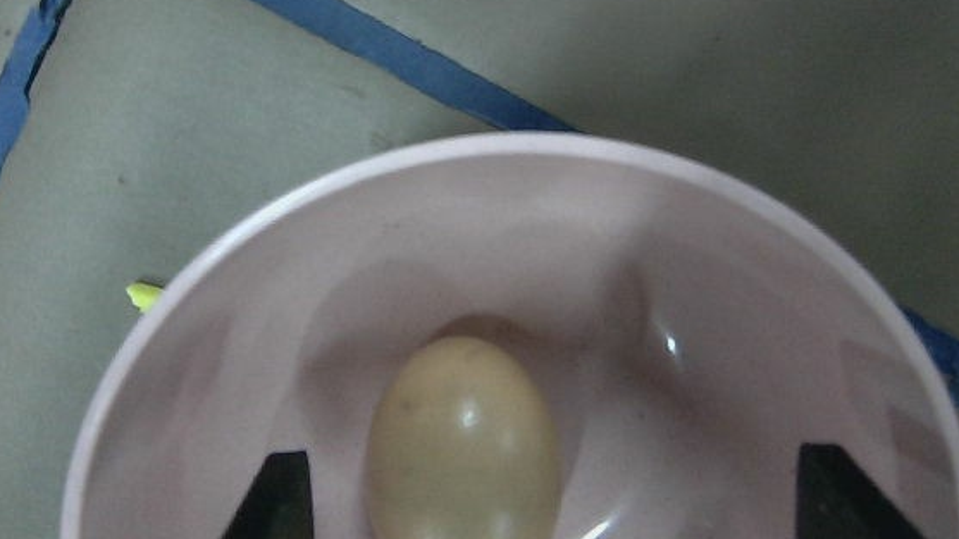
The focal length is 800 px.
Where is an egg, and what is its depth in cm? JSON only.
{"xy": [465, 465], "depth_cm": 16.5}
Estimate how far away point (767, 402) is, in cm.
16.5
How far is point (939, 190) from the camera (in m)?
0.19
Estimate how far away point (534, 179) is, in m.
0.14
